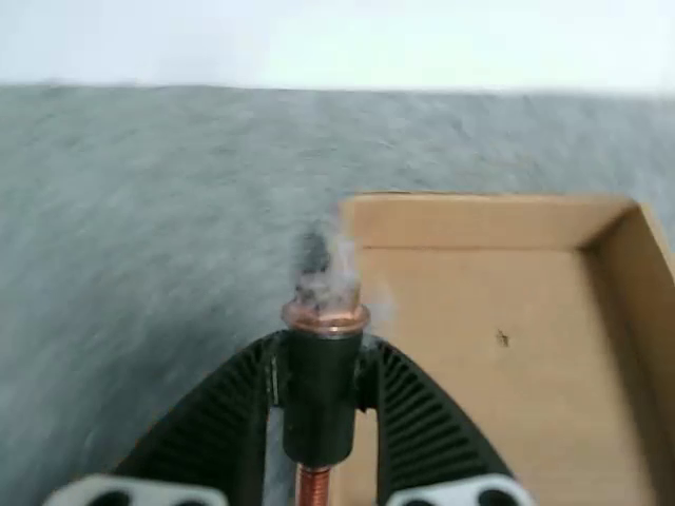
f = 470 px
1. How far from the camera would you say pixel (x=45, y=227) is?
29.1 cm
2. I want to know how far pixel (x=63, y=244) is from the camera.
28.2 cm
3. Determine whether pixel (x=197, y=377) or the black sleeve @ (x=320, y=394) is closer to the camera.
The black sleeve @ (x=320, y=394)
